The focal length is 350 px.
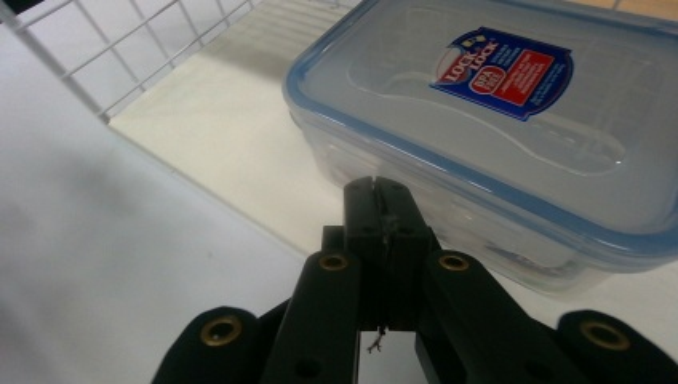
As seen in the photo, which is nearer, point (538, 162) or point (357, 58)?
point (538, 162)

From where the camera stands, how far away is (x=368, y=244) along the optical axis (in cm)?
7.2

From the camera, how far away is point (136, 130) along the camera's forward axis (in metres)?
0.192

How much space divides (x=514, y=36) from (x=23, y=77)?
0.336 metres

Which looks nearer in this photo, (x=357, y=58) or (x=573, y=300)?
(x=573, y=300)

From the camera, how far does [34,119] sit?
23.2 centimetres

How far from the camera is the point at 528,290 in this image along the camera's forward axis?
0.329ft

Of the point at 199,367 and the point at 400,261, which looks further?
the point at 400,261

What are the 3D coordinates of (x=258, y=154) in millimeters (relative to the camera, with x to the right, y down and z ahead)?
(-39, -19, 171)

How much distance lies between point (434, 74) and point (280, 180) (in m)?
0.082

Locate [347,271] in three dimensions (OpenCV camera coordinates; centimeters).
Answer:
(0.2, 1.4, 6.4)

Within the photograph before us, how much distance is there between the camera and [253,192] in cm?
15.9

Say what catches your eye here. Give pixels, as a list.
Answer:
- clear lidded food container (514,135)

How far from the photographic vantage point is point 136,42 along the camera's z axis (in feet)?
0.892

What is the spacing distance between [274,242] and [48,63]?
14.5 cm

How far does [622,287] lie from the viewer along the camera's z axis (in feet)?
0.380

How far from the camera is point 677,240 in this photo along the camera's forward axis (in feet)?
0.250

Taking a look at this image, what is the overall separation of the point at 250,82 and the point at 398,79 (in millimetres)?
116
